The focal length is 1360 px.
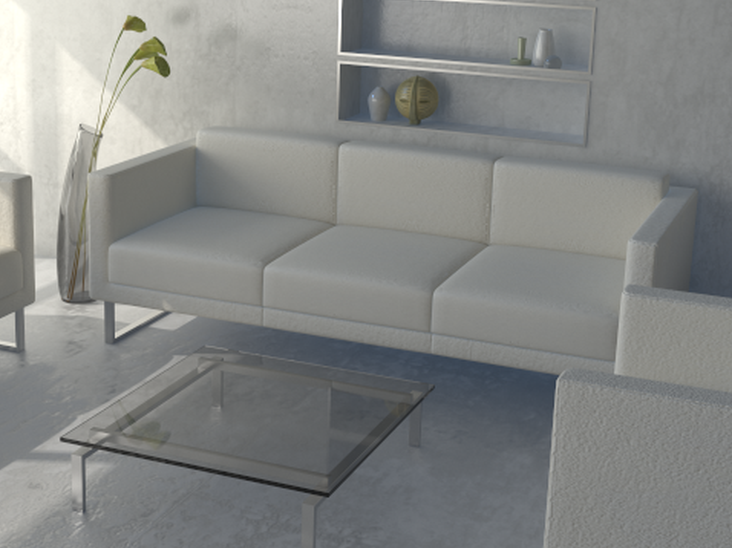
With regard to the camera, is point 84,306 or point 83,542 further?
point 84,306

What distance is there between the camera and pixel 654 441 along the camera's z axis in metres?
2.73

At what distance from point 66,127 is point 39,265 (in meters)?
0.57

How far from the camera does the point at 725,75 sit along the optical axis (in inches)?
176

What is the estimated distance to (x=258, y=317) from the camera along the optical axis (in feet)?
14.4

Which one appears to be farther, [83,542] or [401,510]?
[401,510]

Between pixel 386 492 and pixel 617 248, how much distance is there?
1352 millimetres

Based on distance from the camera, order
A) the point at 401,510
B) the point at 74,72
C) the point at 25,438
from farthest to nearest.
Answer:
the point at 74,72
the point at 25,438
the point at 401,510

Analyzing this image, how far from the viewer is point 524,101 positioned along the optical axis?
4950 mm

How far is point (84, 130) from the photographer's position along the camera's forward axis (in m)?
4.88

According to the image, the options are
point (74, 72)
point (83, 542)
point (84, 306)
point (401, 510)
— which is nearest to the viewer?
point (83, 542)

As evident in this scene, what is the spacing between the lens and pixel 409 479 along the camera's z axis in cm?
368

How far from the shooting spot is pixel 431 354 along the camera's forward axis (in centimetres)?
465

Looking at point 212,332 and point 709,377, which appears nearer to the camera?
point 709,377

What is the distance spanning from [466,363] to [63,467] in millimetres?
1476

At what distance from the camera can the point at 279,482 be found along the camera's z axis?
320cm

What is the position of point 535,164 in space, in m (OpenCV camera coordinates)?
(0.57, -0.37, 4.54)

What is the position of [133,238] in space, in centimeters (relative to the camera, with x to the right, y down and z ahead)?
(-78, -12, 454)

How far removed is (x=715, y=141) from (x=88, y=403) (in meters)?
2.21

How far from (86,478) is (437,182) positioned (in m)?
1.67

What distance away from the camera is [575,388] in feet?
9.08

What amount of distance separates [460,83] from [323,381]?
1628mm

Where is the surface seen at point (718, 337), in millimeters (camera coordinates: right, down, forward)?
(851, 152, 3305)
